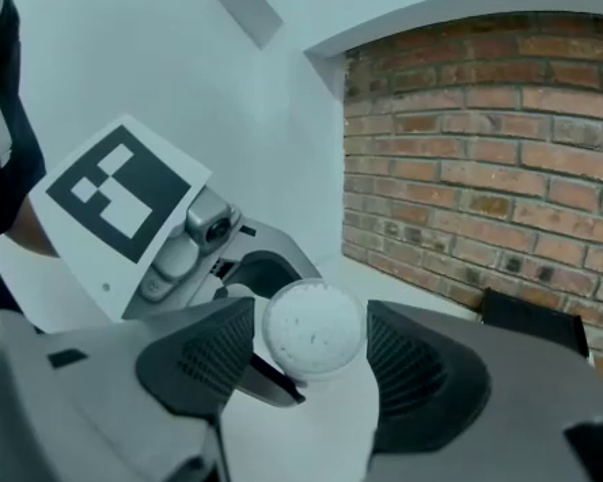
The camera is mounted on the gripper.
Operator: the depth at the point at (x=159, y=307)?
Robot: ~4.6 inches
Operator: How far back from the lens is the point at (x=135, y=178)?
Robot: ~3.8 inches
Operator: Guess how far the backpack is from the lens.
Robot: No backpack in view
